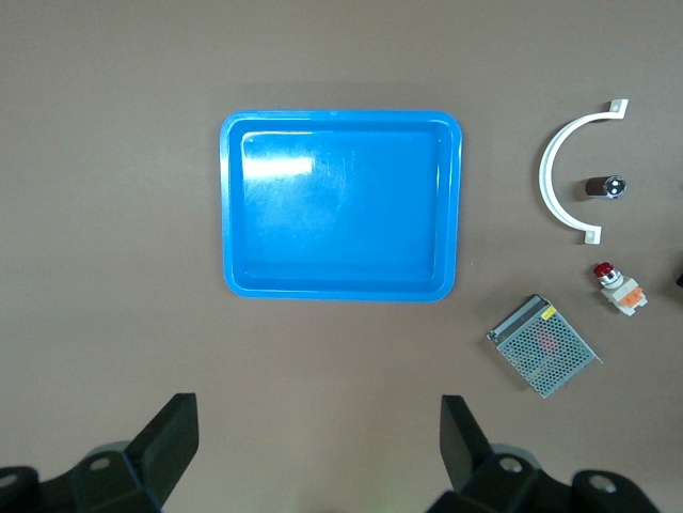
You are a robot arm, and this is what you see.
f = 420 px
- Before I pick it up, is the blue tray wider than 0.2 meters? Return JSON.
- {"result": true}
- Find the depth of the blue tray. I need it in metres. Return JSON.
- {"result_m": 0.61}
